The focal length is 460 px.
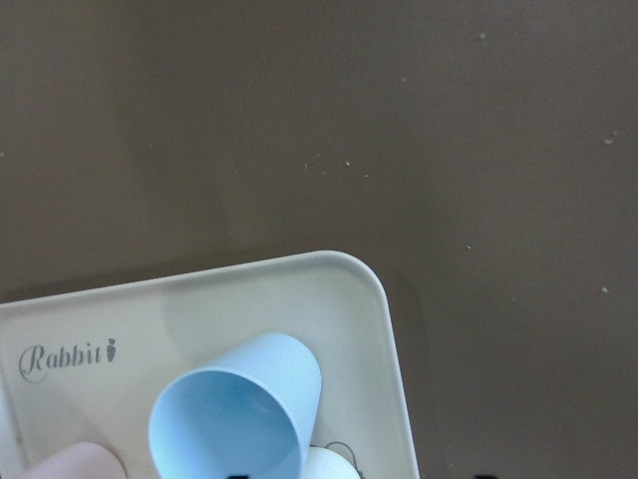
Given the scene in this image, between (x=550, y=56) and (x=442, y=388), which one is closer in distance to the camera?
(x=550, y=56)

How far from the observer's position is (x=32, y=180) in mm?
317

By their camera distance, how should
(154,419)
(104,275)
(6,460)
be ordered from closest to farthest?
(154,419)
(104,275)
(6,460)

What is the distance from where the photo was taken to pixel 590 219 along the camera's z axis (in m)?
0.241

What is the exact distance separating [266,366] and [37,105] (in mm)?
237

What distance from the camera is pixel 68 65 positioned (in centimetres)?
29.9

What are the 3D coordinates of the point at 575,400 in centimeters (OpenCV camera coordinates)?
(14.1, 9.0, 25.3)

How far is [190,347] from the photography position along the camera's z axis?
0.994 feet

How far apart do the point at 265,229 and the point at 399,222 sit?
0.265ft

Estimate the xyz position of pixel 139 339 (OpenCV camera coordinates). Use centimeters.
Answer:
(-12.2, 6.9, 31.1)

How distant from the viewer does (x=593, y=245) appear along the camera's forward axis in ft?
0.794

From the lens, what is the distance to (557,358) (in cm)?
25.3

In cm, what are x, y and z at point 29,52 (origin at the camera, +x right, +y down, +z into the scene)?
(-19.3, -12.3, 30.5)

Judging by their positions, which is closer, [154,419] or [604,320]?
[154,419]

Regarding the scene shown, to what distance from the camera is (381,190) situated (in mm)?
263

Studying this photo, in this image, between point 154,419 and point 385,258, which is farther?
point 385,258

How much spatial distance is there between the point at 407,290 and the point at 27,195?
0.872 ft

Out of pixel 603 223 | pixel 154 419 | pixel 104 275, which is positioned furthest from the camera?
pixel 104 275

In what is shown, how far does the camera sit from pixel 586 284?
0.245 m

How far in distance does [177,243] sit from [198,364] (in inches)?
3.18

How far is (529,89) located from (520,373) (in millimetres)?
154

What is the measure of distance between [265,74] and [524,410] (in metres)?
0.244

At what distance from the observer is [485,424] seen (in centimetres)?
26.6
